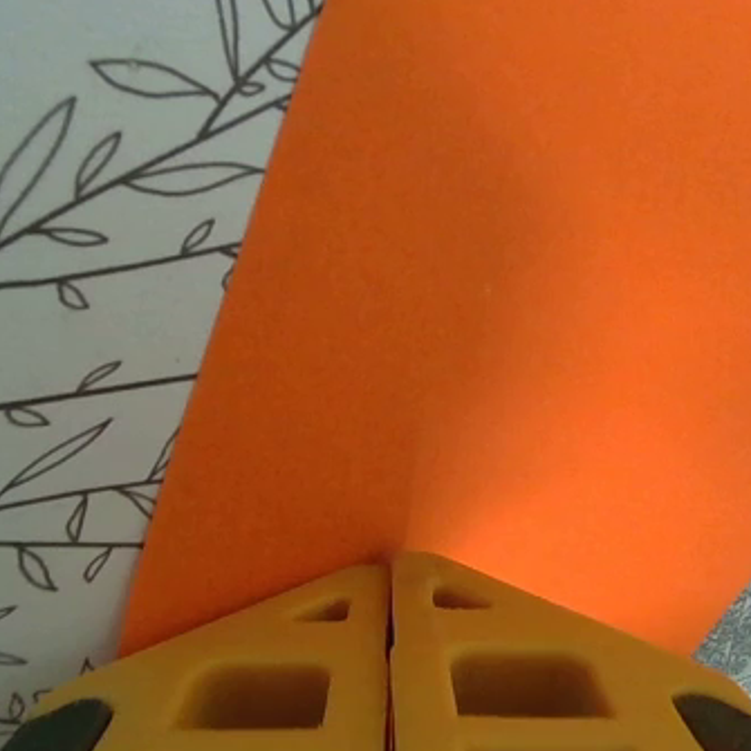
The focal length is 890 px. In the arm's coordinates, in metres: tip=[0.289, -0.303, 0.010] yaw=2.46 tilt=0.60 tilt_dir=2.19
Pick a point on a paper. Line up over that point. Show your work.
Paper: at (606, 227)
Going straight down, the gripper lands at: (381, 591)
Gap right in the picture ≈ 0.022 m
Gap up in the picture ≈ 0.040 m
Picture right, in the arm's axes = (cos(yaw), sin(yaw)) = (cos(2.46), sin(2.46)) = (-0.777, 0.630)
Picture up, in the arm's axes = (-sin(yaw), cos(yaw)) = (-0.630, -0.777)
Move = gap right · picture right + gap up · picture up = 0.022 · (-0.777, 0.630) + 0.040 · (-0.630, -0.777) = (-0.042, -0.017) m
Target = tip + move = (0.289, -0.303) + (-0.042, -0.017) = (0.247, -0.320) m
Distance to move = √((-0.042)² + (-0.017)²) = 0.045 m
Already lined up (within 0.02 m)? 0.045 ≥ 0.02, so no
